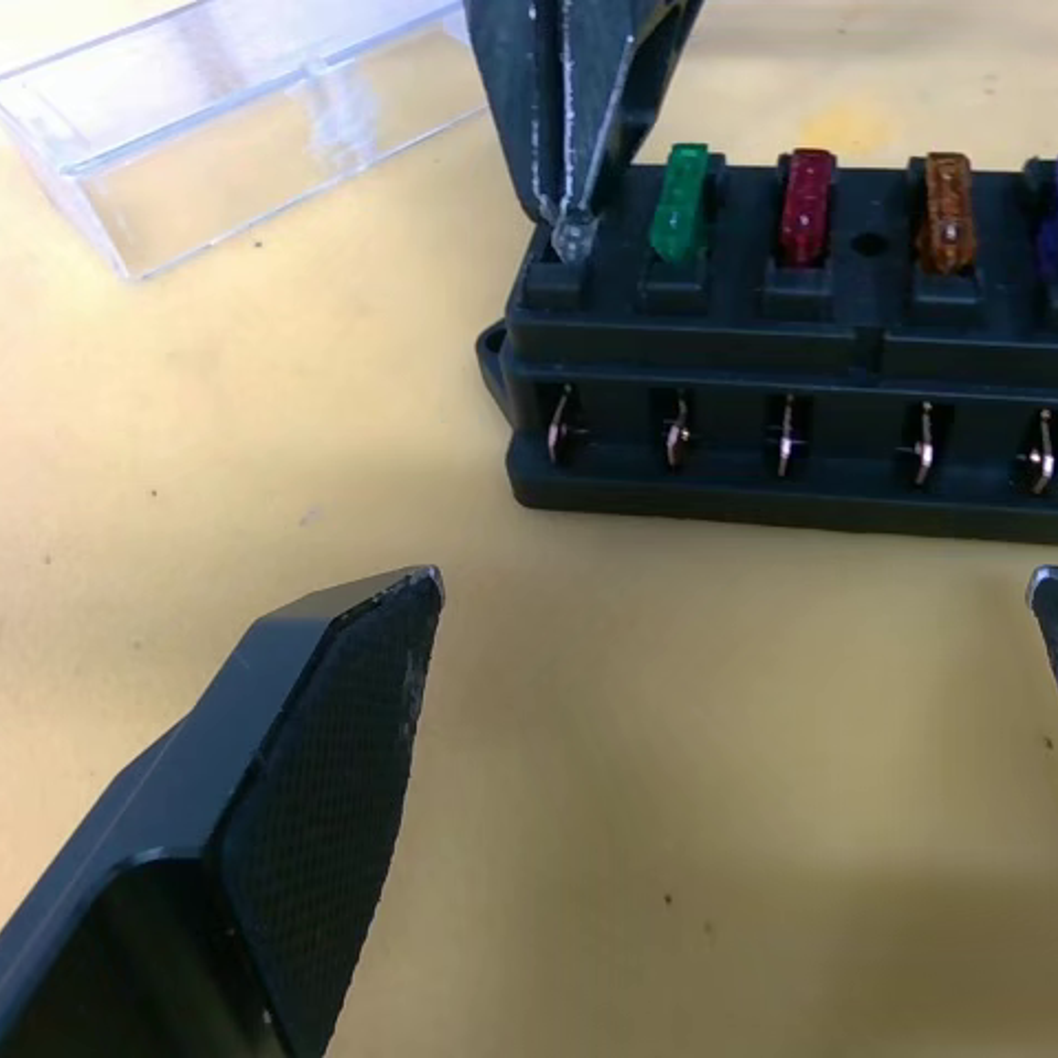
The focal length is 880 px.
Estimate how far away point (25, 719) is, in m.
0.110
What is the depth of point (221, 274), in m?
0.160
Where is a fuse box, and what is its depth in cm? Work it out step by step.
Location: (876, 373)
Edges: (865, 529), (884, 170)
Apparent size = √((884 − 865)² + (529 − 170)²) = 360 px
Real size ≈ 4.9 cm
Depth = focal length × real size ÷ apparent size = 880 × 4.9 ÷ 360 = 12.0 cm
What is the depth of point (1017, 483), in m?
0.115
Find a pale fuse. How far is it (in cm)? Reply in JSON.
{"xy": [571, 234], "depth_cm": 11.2}
